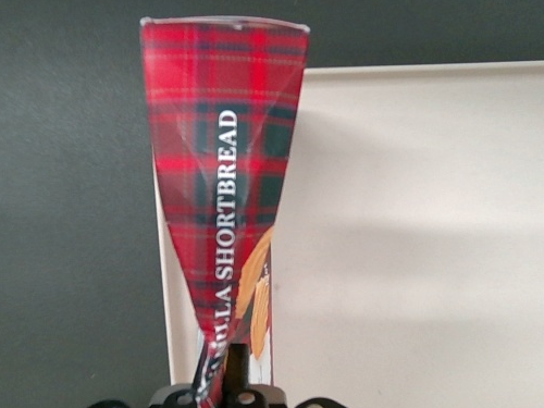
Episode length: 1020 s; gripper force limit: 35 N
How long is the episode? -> The episode is 1020 s long.
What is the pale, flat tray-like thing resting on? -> It is resting on a dark surface.
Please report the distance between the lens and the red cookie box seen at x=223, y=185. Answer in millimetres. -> 103mm
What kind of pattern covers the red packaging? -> Tartan
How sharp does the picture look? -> Slightly blurry and grainy
